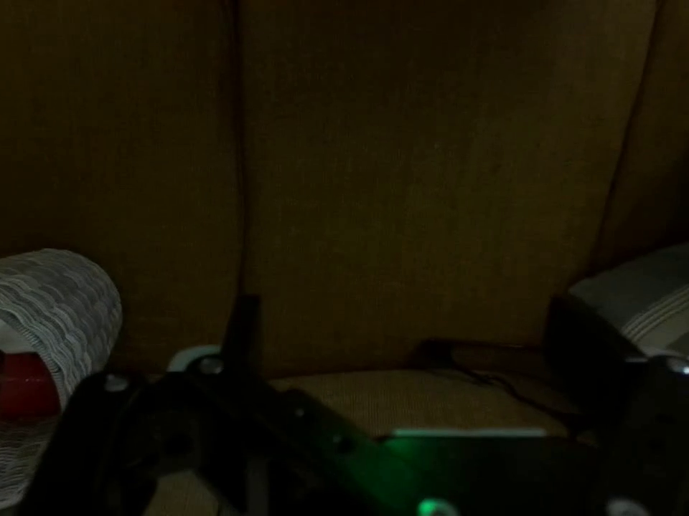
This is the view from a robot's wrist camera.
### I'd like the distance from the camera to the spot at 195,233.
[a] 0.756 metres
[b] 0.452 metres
a

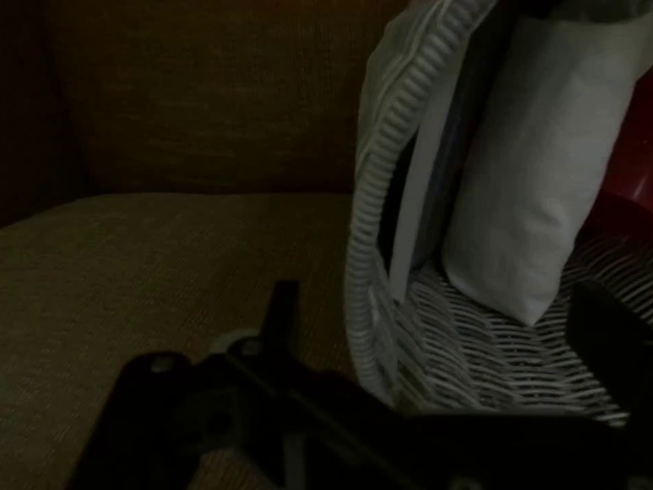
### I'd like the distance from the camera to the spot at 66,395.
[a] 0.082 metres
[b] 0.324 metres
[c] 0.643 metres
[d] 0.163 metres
b

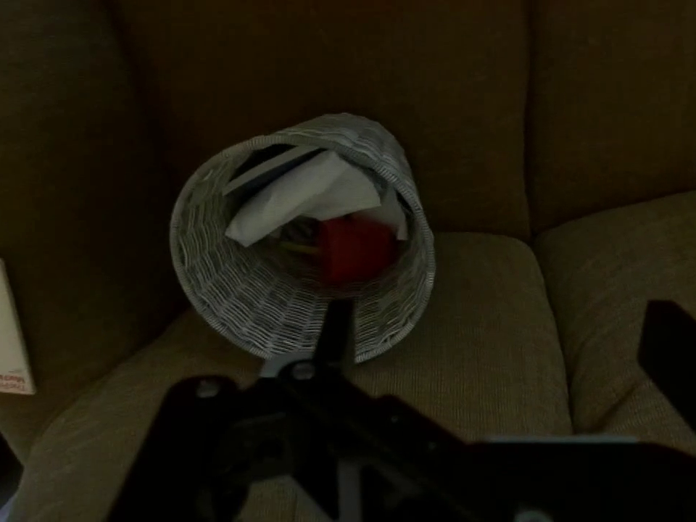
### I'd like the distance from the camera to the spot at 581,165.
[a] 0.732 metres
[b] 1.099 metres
a

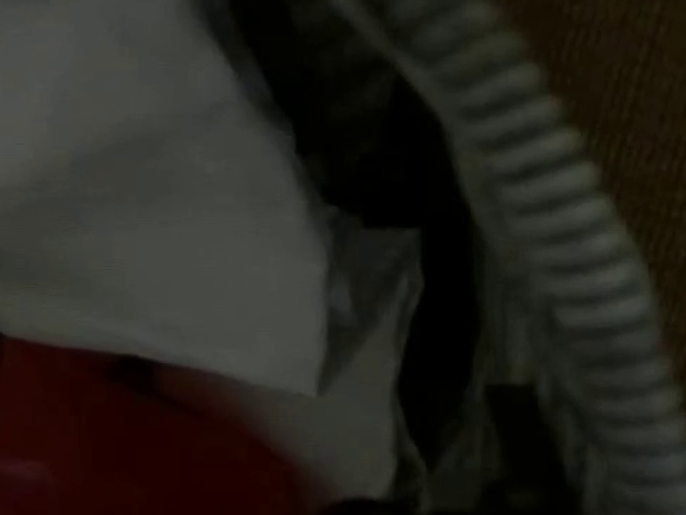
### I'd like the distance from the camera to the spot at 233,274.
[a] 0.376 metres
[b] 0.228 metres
b

